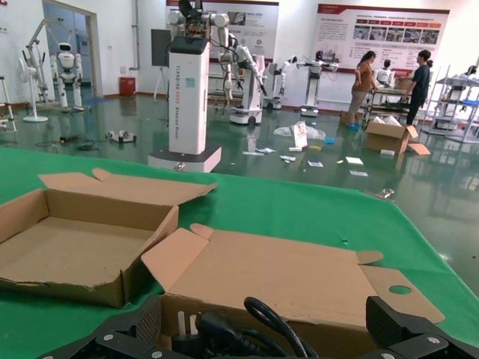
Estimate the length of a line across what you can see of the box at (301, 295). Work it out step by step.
True span ≈ 32.1 cm
Edges: (153, 275), (442, 315)
Apparent span = √((442 - 153)² + (315 - 275)²) = 292 px
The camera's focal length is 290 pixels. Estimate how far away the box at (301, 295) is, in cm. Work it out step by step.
Distance from the camera = focal length × true span / apparent span = 290 × 32.1 / 292 = 31.9 cm
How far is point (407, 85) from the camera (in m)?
5.681
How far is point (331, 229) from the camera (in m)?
0.559
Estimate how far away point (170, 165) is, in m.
2.443
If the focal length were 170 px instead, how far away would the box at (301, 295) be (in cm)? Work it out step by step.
Distance from the camera = focal length × true span / apparent span = 170 × 32.1 / 292 = 18.7 cm
